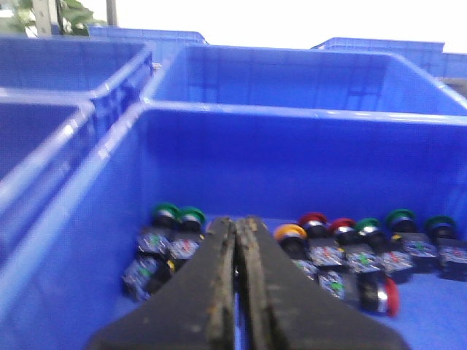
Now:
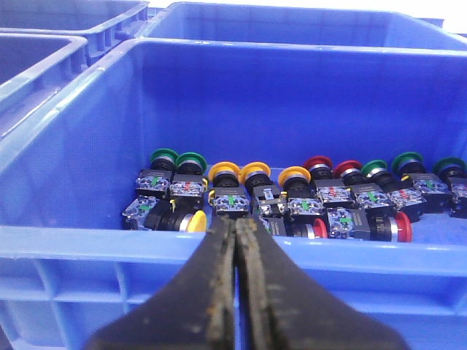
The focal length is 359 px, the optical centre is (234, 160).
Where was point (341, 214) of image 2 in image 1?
[333, 279]
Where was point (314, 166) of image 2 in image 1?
[309, 223]
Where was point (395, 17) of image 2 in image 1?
[394, 61]
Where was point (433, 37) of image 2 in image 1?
[428, 90]
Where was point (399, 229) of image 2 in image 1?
[388, 296]
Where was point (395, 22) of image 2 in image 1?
[394, 65]
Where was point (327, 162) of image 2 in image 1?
[322, 219]
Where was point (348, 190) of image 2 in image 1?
[341, 252]
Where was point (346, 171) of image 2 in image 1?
[339, 229]
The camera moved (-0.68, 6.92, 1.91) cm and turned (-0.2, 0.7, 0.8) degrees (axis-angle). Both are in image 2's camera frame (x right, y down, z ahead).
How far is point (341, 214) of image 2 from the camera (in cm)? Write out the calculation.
In image 1: (333, 279)
Lens distortion: small
With the camera's turn undone = (333, 279) rotated by (0.2, -0.7, -0.8) degrees = (330, 276)
Shift in y = 276 - 214 = 62 px
Pixels from centre = 276 - 160 = 116 px
Depth = (focal length × move down - pixels from centre × move ahead) / shift = (359 × 6.92 - 116 × 1.91) / 62 = (2484.28 - 221.56) / 62 = 2262.72 / 62 = 36.5 cm
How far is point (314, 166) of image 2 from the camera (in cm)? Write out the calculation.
In image 1: (309, 223)
Lens distortion: small
With the camera's turn undone = (309, 223) rotated by (0.2, -0.7, -0.8) degrees = (305, 221)
Shift in y = 221 - 166 = 55 px
Pixels from centre = 221 - 160 = 61 px
Depth = (focal length × move down - pixels from centre × move ahead) / shift = (359 × 6.92 - 61 × 1.91) / 55 = (2484.28 - 116.51) / 55 = 2367.77 / 55 = 43.1 cm
